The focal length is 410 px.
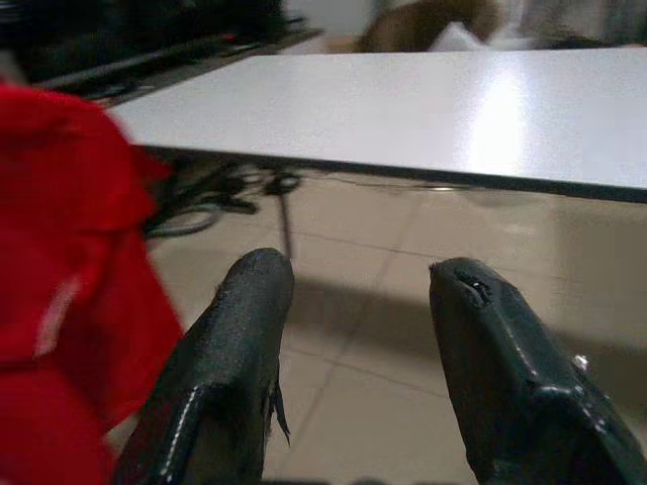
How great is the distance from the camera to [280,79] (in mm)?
899

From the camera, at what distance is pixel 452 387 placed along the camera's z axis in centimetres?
8.2

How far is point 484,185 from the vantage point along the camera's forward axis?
0.441 meters

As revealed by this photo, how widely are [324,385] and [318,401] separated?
43 millimetres

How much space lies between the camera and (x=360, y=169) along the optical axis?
49.1cm

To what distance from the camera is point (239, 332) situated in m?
0.065

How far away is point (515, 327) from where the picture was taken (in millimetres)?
66

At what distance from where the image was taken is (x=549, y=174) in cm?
42.3

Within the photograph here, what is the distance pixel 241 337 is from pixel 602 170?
471mm

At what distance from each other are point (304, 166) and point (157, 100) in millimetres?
514

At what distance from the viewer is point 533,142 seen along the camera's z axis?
0.492m

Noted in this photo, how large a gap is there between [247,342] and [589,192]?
44.0 cm

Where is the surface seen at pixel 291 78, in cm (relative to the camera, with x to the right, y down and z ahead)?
(-7.6, -35.7, 89.8)

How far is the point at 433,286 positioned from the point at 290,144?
48.8 centimetres

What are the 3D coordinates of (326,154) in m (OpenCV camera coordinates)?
(-0.001, -0.110, 0.519)

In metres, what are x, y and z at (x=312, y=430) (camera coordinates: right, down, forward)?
(-0.031, 0.418, 0.913)

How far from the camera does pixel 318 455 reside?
2.849 ft
